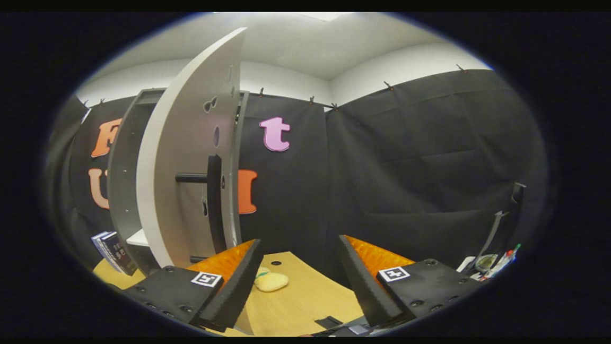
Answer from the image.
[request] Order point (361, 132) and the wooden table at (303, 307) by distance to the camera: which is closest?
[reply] the wooden table at (303, 307)
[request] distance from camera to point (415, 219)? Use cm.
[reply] roughly 72.7 cm
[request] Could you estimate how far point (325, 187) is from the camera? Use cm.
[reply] roughly 117.2 cm
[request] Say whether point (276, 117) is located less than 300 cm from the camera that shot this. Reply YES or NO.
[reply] YES
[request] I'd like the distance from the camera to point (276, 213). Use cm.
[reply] roughly 100.7 cm
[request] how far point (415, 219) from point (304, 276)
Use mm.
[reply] roughly 630 mm
